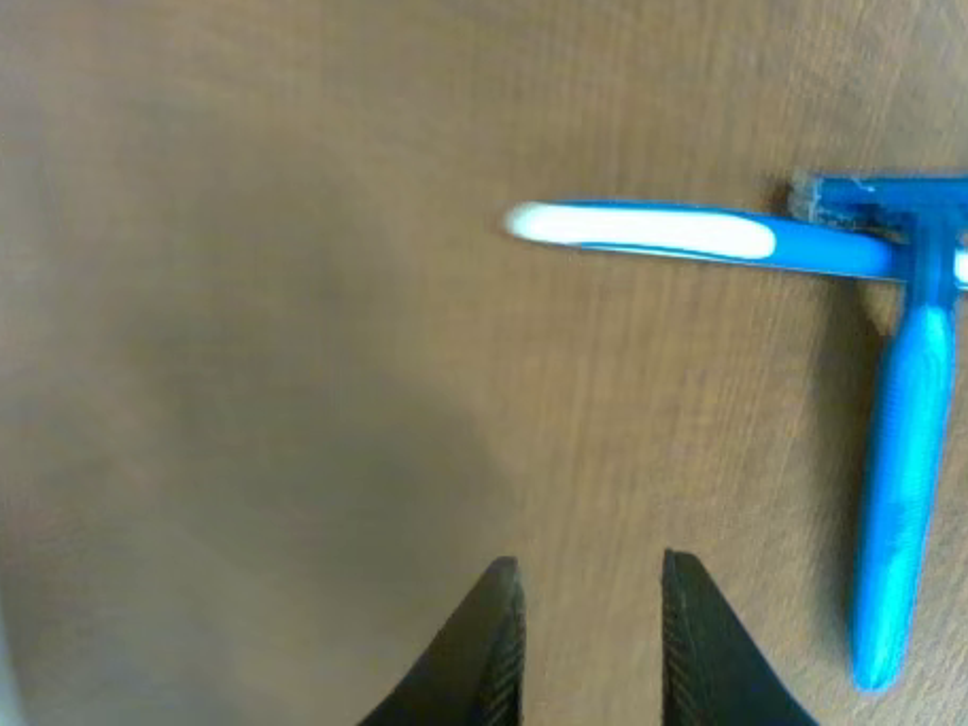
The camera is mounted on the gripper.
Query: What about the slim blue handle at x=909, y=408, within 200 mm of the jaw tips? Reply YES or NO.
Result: YES
